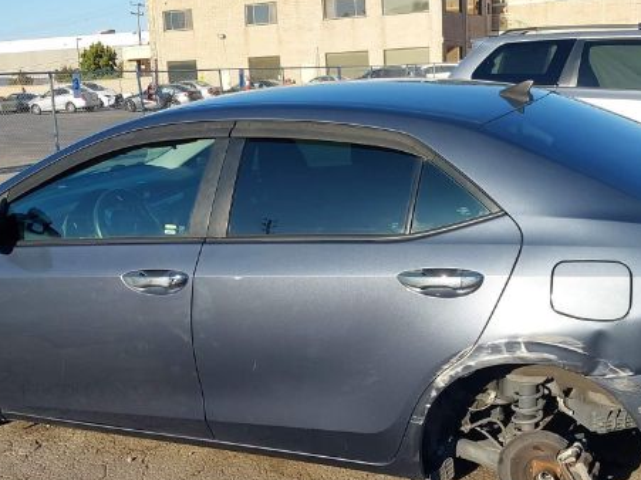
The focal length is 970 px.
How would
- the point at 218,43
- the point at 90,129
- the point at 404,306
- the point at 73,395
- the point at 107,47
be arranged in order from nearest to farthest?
the point at 404,306 → the point at 73,395 → the point at 90,129 → the point at 218,43 → the point at 107,47

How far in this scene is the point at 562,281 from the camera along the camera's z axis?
319 centimetres

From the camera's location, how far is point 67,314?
3.96m

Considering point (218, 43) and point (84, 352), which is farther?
point (218, 43)

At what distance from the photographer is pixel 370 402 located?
3.47 metres

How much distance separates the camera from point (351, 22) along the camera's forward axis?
176ft

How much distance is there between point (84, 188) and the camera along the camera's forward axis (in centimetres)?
421

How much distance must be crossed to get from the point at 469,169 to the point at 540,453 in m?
1.06

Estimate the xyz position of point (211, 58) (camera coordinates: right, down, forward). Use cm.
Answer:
(-633, -1050, 5678)

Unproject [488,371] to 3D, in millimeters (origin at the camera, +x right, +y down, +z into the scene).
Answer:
(593, 464, 3401)

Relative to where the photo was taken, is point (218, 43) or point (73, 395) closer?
point (73, 395)

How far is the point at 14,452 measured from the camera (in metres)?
4.49

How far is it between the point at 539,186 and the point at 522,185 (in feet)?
0.19

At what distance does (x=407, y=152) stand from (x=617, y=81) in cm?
571

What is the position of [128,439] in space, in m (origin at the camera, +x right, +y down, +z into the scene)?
(-0.90, 0.94, 4.57)

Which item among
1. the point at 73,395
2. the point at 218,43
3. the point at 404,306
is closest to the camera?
the point at 404,306

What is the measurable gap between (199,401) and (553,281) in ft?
4.77

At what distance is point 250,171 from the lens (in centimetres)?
380

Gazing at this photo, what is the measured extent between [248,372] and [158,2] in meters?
57.3

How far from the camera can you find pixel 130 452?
4.43 metres

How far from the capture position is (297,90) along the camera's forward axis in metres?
4.19

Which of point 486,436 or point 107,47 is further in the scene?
point 107,47

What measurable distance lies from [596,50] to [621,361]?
6.12 metres
